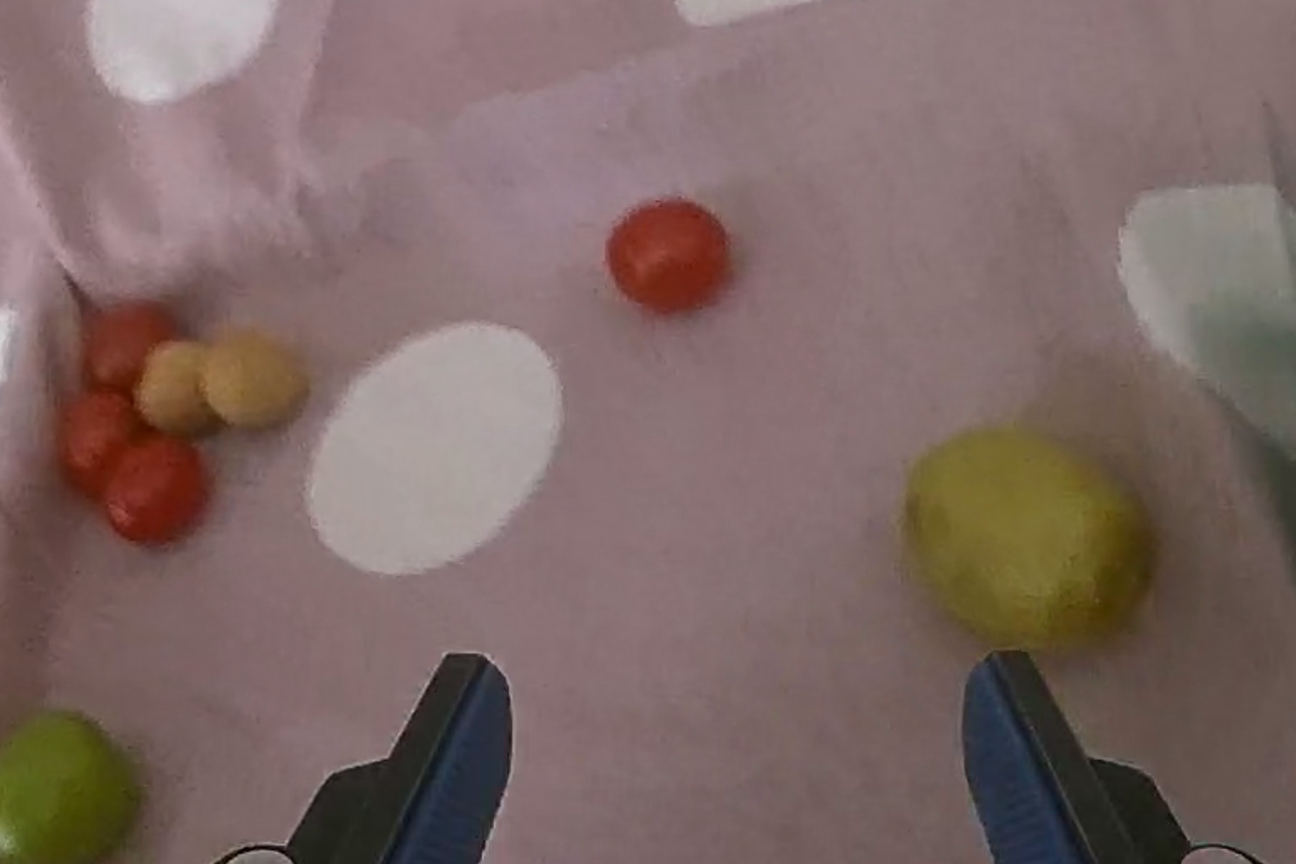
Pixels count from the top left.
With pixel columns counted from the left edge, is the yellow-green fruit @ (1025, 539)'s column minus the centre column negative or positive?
positive
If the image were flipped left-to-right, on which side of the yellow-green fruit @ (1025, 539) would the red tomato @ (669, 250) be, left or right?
right
